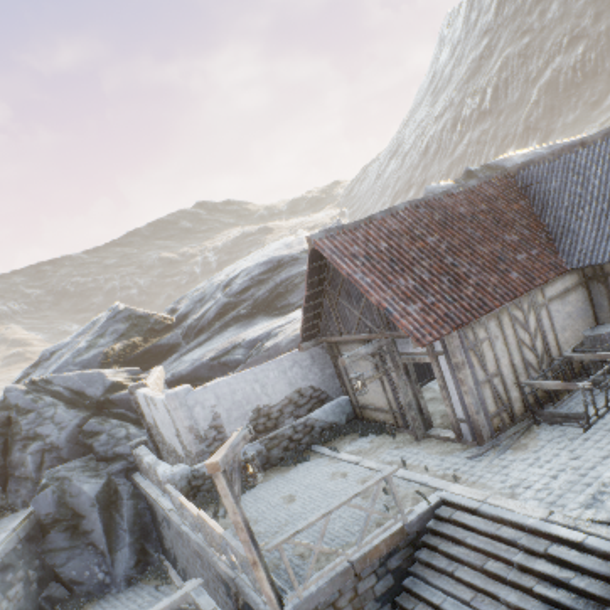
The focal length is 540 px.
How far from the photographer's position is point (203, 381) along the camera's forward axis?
25.5 metres

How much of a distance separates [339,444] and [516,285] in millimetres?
6973

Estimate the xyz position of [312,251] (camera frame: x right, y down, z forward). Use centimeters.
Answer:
(26, -133, 1418)

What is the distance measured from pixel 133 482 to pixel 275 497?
31.4 ft

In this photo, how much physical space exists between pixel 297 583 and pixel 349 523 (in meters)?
2.30

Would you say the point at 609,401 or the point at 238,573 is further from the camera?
the point at 609,401

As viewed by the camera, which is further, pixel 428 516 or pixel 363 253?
pixel 363 253

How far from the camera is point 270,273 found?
32002mm

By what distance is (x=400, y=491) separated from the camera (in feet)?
38.4

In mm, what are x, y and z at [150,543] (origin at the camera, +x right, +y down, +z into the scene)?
(-5730, 9046, 20276)

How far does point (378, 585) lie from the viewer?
10.00 meters

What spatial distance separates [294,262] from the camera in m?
32.2

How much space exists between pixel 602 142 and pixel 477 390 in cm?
789

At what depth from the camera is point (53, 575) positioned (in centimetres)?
2069

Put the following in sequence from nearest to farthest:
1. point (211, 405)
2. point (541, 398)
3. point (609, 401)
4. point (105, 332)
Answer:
point (609, 401) → point (541, 398) → point (211, 405) → point (105, 332)

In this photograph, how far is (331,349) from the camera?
55.5ft

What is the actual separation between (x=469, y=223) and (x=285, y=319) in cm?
1319

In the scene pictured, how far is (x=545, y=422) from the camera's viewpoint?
12049mm

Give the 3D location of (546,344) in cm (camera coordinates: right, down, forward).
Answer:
(629, 105, 1340)

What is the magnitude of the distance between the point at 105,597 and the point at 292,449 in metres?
9.50

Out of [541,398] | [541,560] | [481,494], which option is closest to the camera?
[541,560]

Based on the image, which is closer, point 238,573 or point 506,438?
point 238,573

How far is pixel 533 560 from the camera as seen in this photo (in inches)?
329
